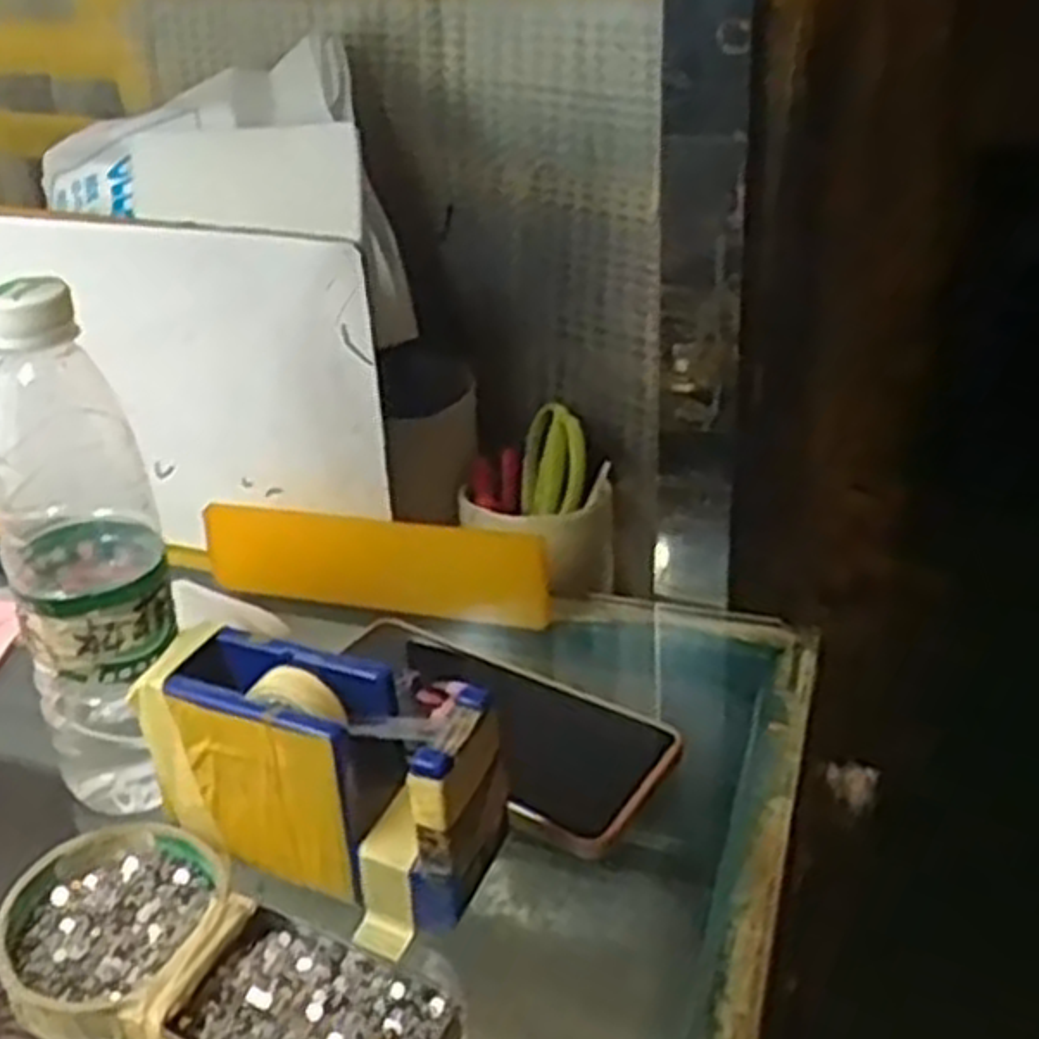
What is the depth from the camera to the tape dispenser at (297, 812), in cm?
43.9
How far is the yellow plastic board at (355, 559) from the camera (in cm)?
60.2
